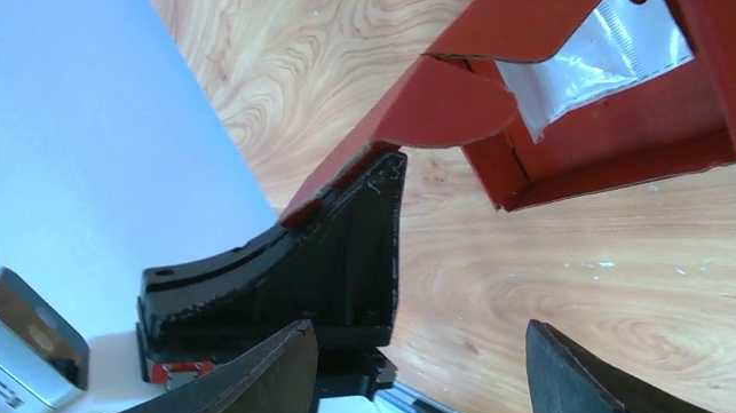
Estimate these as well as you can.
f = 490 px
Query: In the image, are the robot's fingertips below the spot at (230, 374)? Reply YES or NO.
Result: NO
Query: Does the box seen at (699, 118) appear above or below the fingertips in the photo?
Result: above
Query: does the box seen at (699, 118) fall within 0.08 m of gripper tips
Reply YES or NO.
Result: NO
